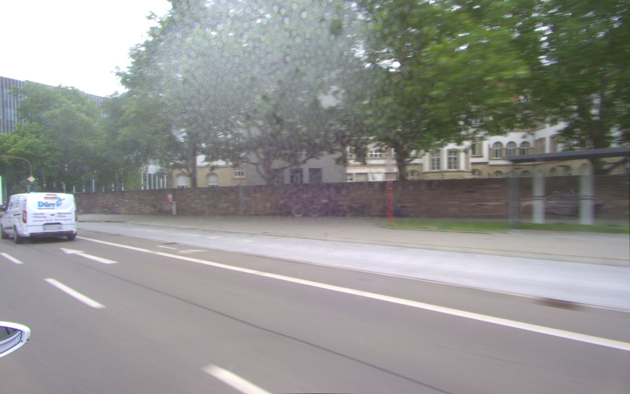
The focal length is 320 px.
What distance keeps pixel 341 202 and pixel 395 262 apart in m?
13.5

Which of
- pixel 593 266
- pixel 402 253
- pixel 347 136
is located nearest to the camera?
pixel 593 266

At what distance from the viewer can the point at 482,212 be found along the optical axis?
18757mm

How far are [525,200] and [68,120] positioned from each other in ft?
150

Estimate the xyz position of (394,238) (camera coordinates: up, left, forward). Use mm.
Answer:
(-1163, -2684, 10948)

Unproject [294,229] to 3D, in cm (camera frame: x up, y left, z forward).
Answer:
(-116, 95, 1458)

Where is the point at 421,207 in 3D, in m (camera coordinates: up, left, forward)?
(-0.23, -6.53, 19.80)

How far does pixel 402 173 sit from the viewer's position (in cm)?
2167

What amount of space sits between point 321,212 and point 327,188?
1666 millimetres

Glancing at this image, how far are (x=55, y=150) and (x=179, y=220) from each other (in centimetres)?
2819

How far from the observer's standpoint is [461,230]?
12.0 meters

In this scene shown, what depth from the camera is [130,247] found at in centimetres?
1163

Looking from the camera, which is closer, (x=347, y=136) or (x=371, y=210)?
(x=371, y=210)

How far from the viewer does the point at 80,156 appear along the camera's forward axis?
127ft

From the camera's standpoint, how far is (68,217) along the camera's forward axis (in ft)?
43.1

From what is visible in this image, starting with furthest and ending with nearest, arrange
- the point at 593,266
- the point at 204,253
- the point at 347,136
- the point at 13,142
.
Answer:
1. the point at 13,142
2. the point at 347,136
3. the point at 204,253
4. the point at 593,266

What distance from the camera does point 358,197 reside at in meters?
21.1

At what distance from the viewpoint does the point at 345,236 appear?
1181 centimetres

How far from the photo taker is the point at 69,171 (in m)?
45.5

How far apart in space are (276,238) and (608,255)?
10.1 m

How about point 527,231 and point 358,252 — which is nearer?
point 358,252

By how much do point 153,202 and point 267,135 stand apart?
13216 millimetres

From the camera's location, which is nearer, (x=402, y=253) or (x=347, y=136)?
(x=402, y=253)
